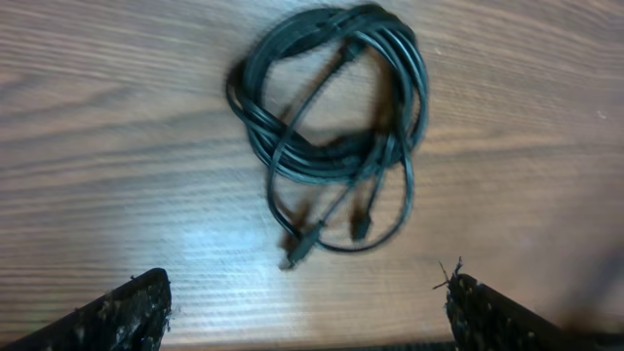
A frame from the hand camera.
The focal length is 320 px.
**Question:** Give me the depth of the spot at pixel 112,282. In centimeters, please. Digits only.
**Answer:** 21.8

**Question:** distance from camera to the spot at pixel 389,142 in centimeters? Digits only.
**Answer:** 20.8

**Question:** I'm trying to tell which is farther from the camera, the spot at pixel 264,89 or the spot at pixel 421,310.
**Answer:** spot at pixel 421,310

**Question:** So how far away from us is the spot at pixel 406,162 in this picture in centimeters? Digits only.
**Answer:** 21.5

**Question:** How far is the spot at pixel 67,272 from me, looking through this camera in centimeters? Digits only.
**Answer:** 20.9

**Question:** So is the spot at pixel 433,21 further from the camera than 40 cm, would you say? Reply YES or NO.
**Answer:** NO

